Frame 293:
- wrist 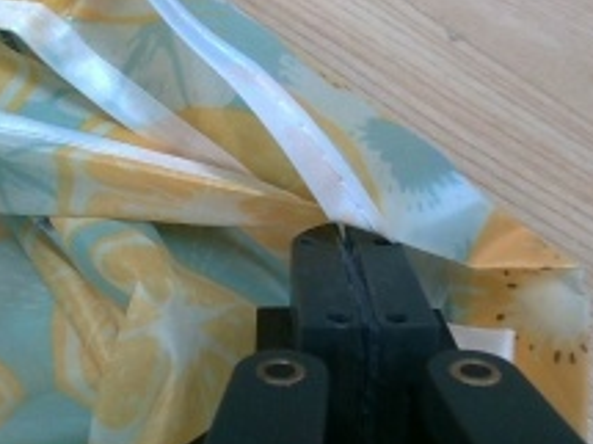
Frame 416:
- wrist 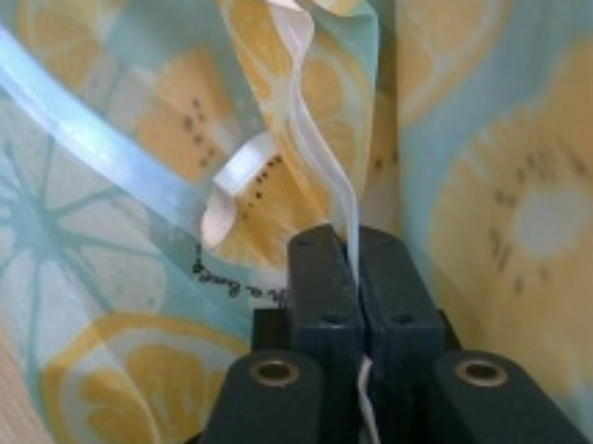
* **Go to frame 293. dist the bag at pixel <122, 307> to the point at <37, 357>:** 1.6 cm
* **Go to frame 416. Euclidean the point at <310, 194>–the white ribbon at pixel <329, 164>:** 0.7 cm
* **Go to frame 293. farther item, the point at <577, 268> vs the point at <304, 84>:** the point at <304, 84>
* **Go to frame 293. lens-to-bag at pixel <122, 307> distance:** 9.8 cm
